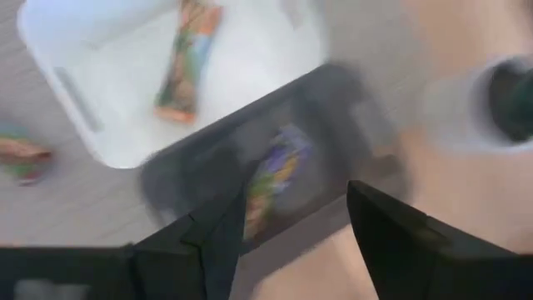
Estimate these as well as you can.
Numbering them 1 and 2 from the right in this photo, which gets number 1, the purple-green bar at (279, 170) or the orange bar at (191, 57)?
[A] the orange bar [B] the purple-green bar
[B] the purple-green bar
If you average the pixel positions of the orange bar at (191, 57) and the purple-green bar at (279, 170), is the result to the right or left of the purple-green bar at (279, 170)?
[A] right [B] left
[B] left
